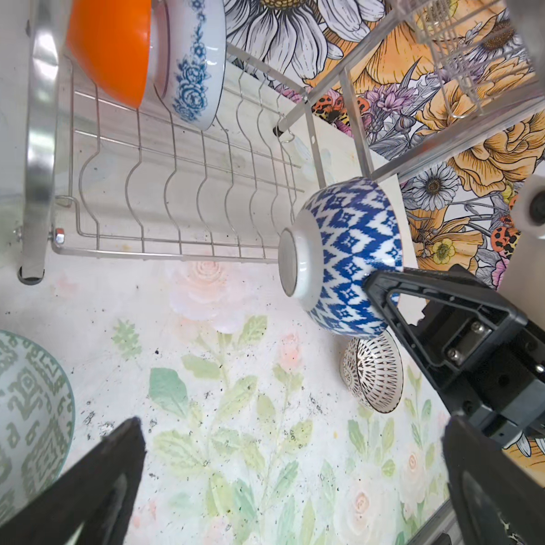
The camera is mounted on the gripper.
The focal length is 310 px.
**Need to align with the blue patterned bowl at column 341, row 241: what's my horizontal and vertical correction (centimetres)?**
Right by 3.0 centimetres and up by 1.3 centimetres.

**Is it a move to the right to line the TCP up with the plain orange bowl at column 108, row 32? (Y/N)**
N.

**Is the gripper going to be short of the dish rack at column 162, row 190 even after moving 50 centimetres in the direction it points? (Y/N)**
N.

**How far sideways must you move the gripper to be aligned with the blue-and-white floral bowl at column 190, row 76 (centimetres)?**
Left by 8.7 centimetres.

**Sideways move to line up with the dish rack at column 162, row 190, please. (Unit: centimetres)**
Left by 14.6 centimetres.

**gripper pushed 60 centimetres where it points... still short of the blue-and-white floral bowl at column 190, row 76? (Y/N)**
N.

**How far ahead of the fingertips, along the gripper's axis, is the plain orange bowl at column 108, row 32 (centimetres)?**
About 20.8 centimetres.

